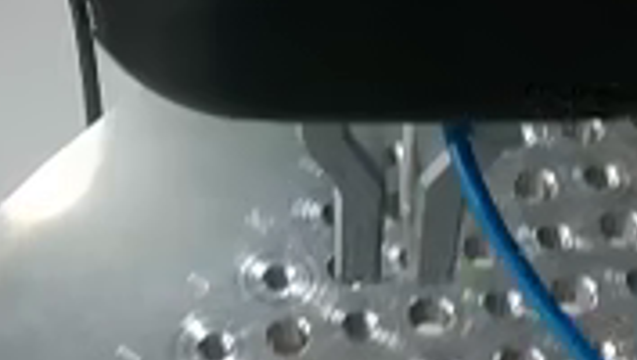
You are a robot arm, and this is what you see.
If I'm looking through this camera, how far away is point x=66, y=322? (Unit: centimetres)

About 22 cm

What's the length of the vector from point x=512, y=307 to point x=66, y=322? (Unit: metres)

About 0.09 m

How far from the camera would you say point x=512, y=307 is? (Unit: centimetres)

About 21 cm

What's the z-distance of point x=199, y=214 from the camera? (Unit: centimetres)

About 23 cm

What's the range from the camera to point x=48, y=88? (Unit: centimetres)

About 123 cm

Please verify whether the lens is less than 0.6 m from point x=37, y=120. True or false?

False

